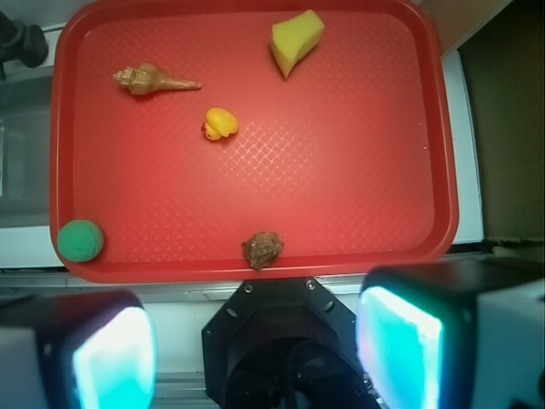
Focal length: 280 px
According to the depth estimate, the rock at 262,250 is 251 mm from the camera.
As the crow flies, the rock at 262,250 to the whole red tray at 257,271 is 25 mm.
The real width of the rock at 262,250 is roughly 36 mm.
